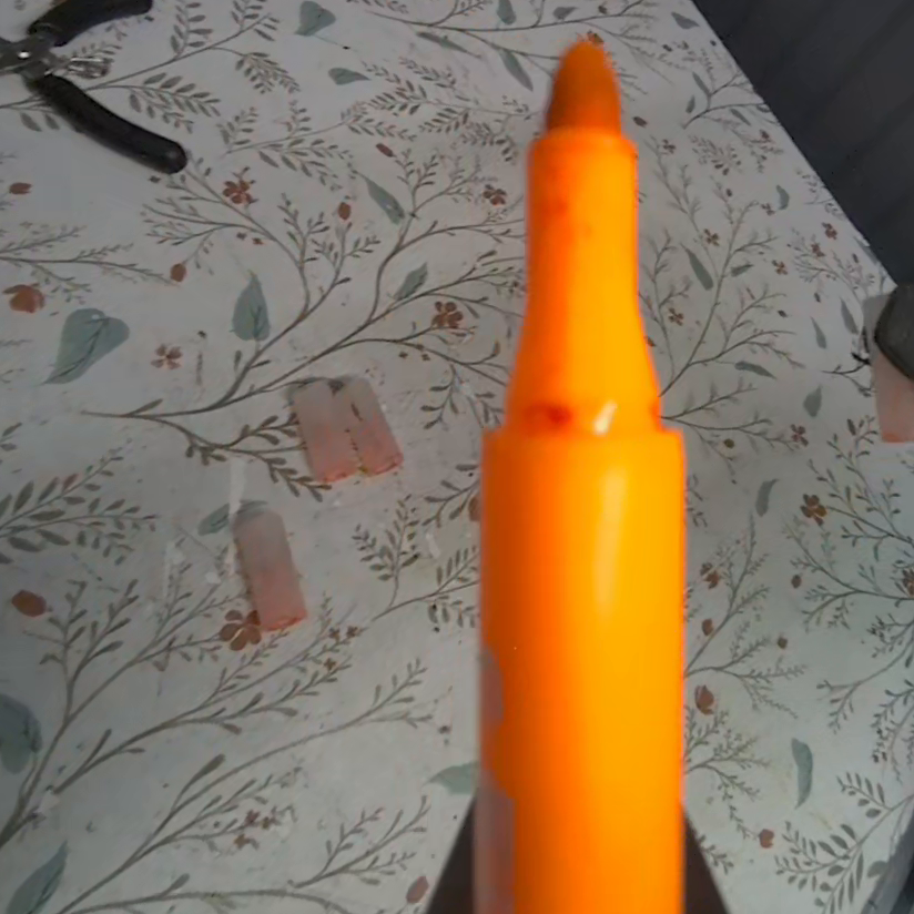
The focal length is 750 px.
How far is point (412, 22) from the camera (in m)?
0.456
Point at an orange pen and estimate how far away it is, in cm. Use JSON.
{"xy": [579, 862], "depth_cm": 5.0}
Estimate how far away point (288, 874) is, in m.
0.233
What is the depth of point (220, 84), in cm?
36.1
